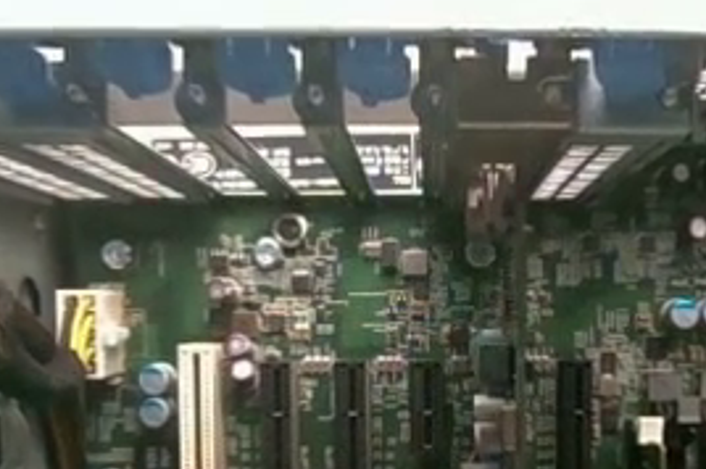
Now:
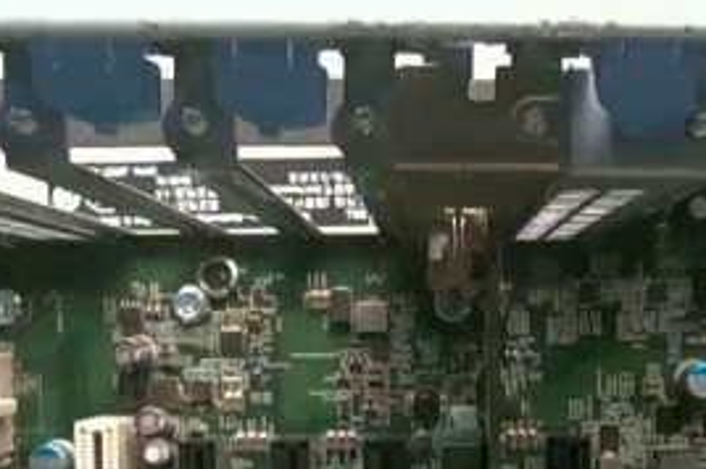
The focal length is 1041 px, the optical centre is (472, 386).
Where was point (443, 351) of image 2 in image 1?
[473, 291]
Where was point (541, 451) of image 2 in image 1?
[552, 374]
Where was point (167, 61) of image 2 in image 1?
[298, 54]
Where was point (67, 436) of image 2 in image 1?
[169, 358]
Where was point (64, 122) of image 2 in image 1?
[226, 95]
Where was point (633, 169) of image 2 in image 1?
[622, 128]
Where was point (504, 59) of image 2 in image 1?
[531, 51]
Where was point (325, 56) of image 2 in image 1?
[408, 50]
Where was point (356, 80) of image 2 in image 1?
[429, 66]
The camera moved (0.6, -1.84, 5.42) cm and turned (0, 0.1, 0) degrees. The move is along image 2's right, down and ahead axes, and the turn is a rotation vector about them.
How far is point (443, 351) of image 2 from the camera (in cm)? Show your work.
In image 1: (473, 291)
Lens distortion: small
Corrected for the turn = (473, 291) rotated by (0, -0.1, 0) degrees = (471, 291)
Shift in y = 291 - 351 = -60 px
Pixels from centre = 291 - 386 = -95 px
Depth = (focal length * move down - pixels from centre * move ahead) / shift = (1041 * (-1.84) - (-95) * 5.42) / (-60) = (-1915.44 - (-514.9)) / (-60) = -1400.54 / (-60) = 23.3 cm
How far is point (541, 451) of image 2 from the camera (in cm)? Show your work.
In image 1: (552, 374)
Lens distortion: small
Corrected for the turn = (552, 374) rotated by (0, -0.1, 0) degrees = (550, 374)
Shift in y = 374 - 451 = -77 px
Pixels from centre = 374 - 386 = -12 px
Depth = (focal length * move down - pixels from centre * move ahead) / shift = (1041 * (-1.84) - (-12) * 5.42) / (-77) = (-1915.44 - (-65.04)) / (-77) = -1850.4 / (-77) = 24.0 cm
